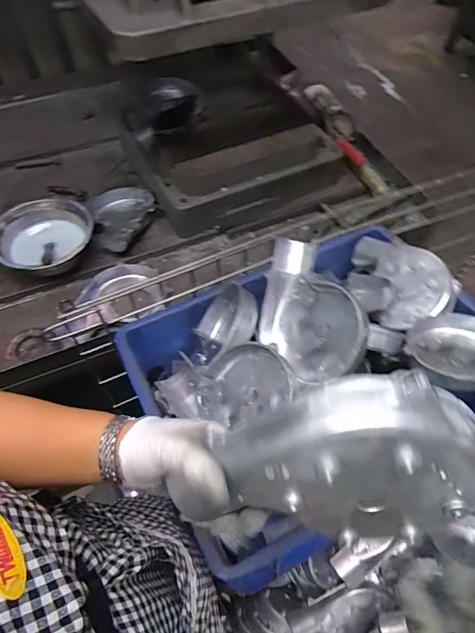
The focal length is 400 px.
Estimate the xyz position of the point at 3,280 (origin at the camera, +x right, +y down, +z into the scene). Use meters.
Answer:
(-0.473, -0.067, 0.847)

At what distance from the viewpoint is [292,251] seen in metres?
0.562

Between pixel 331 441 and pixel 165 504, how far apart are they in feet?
1.259

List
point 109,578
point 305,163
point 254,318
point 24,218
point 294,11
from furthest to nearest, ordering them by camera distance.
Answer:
point 305,163 > point 24,218 > point 294,11 > point 254,318 > point 109,578

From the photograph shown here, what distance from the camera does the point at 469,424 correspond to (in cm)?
21.6

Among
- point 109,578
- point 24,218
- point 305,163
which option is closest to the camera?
point 109,578

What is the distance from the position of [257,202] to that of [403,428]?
79.5 centimetres

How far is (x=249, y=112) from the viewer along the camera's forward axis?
1009 mm

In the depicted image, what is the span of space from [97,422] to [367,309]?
0.415 metres

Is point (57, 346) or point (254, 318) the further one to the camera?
point (57, 346)

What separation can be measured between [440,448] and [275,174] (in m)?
0.831

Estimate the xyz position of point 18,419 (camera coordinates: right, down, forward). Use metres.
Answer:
(-0.179, 0.086, 0.327)

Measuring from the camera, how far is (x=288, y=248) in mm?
565

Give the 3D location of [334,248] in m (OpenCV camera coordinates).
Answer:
(0.183, -0.121, 0.759)

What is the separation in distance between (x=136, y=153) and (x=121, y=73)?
311 millimetres

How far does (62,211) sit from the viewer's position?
904 millimetres

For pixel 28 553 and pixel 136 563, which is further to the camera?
pixel 136 563

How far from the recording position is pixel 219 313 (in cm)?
65.5

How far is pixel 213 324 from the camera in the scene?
2.162 ft

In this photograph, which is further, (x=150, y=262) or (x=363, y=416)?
(x=150, y=262)

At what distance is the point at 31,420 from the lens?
32.6 cm

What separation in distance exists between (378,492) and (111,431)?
0.658ft

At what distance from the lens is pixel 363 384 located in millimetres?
220
